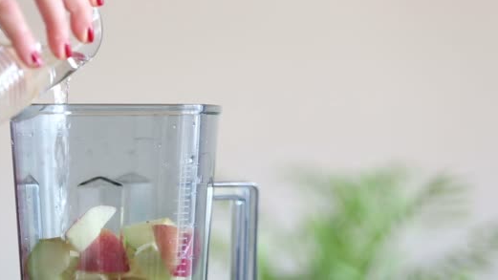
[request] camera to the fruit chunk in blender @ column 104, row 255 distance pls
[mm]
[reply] 860 millimeters
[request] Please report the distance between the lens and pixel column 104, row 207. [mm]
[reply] 880 millimeters
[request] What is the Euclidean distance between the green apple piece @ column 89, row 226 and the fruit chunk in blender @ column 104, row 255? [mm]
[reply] 24 millimeters
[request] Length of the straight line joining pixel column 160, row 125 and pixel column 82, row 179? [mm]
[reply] 66 millimeters
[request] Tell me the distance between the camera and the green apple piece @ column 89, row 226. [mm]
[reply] 869 millimeters
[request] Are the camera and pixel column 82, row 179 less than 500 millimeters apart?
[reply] no
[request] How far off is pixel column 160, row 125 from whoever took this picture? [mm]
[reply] 885 millimeters
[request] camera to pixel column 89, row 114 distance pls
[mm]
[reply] 872 millimeters
